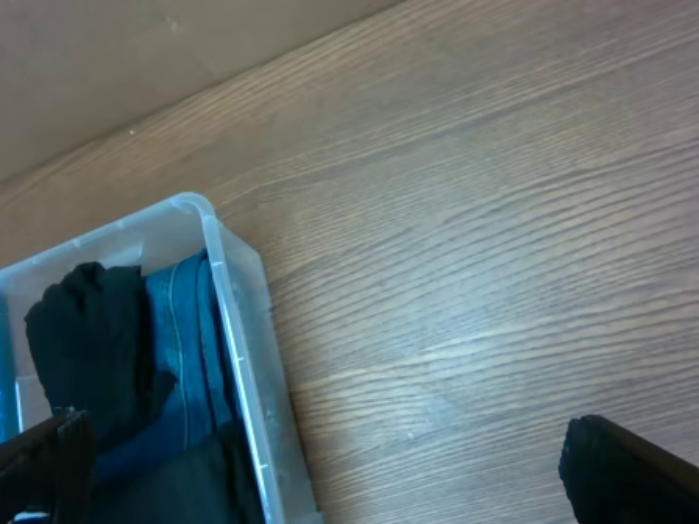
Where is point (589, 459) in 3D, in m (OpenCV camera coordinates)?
(0.041, 0.034, 0.089)

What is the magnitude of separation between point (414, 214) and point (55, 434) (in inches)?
17.94

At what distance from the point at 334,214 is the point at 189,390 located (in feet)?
0.748

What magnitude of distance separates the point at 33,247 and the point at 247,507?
48.0 cm

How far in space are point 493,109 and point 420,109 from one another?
0.074 metres

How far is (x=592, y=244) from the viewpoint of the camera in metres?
0.465

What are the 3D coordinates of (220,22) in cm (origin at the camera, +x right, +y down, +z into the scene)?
(-13.9, -25.7, 53.3)

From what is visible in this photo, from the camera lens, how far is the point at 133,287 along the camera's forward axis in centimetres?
47.0

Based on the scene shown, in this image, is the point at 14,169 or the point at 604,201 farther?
the point at 14,169

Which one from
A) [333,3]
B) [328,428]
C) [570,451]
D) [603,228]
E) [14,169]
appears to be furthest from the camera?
[14,169]

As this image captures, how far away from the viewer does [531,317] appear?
467 mm

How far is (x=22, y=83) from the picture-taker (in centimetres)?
53.7

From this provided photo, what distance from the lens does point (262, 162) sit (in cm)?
57.5

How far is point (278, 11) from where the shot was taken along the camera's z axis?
1.769 ft

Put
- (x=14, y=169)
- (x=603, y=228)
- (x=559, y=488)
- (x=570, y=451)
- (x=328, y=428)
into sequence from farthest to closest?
(x=14, y=169)
(x=328, y=428)
(x=603, y=228)
(x=559, y=488)
(x=570, y=451)

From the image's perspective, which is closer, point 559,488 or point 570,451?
point 570,451

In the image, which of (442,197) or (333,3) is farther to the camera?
(333,3)

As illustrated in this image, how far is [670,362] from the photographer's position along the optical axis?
43.1 cm

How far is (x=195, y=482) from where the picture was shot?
404 millimetres

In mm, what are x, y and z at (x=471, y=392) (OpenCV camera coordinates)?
(111, 119, 468)

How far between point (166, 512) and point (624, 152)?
506mm

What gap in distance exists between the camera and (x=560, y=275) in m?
0.467

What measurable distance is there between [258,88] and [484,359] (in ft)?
1.308
